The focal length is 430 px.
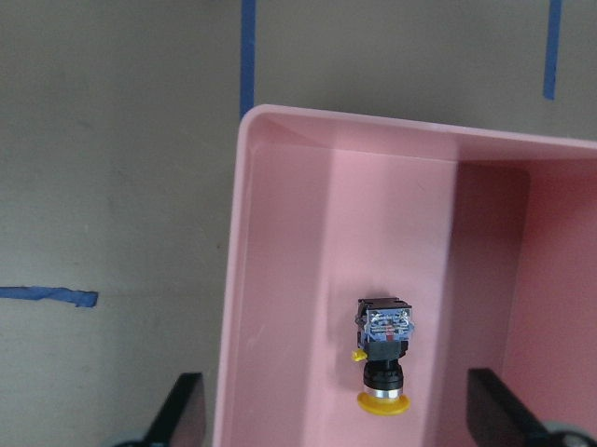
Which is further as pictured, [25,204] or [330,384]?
[330,384]

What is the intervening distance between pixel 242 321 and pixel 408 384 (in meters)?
0.142

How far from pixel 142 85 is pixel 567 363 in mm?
348

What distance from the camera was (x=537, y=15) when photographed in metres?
0.327

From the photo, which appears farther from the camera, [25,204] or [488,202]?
[488,202]

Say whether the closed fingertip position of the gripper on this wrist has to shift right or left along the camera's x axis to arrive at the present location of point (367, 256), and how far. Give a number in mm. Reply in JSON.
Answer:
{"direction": "right", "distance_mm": 39}

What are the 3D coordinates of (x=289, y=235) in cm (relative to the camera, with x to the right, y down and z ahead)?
(-0.7, 0.7, 31.6)

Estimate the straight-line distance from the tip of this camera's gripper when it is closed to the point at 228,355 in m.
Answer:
0.083

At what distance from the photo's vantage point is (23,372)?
1.007ft

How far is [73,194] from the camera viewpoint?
0.977ft

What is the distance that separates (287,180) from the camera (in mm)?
312

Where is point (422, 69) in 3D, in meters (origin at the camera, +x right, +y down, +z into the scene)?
(0.091, -0.115, 0.320)

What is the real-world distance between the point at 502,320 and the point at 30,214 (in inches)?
14.28

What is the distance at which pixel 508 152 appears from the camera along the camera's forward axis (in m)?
0.276

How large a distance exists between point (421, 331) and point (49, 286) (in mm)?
277

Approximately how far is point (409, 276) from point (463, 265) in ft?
0.145

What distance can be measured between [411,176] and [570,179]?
0.109m

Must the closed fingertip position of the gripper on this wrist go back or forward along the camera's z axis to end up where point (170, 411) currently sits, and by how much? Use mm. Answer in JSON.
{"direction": "back", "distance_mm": 40}

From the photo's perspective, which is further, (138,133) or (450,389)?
(450,389)

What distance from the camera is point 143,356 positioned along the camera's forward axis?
0.316 meters

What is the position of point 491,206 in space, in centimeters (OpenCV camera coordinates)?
(14.9, -1.5, 33.8)

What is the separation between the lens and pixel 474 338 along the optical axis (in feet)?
1.143

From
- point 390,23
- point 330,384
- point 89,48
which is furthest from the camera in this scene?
point 330,384

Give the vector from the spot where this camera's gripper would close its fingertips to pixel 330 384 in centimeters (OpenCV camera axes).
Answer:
(1.2, 6.5, 17.3)

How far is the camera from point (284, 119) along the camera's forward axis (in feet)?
0.743

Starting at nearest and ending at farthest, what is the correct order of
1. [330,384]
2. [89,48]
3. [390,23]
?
1. [89,48]
2. [390,23]
3. [330,384]

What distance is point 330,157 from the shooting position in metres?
0.315
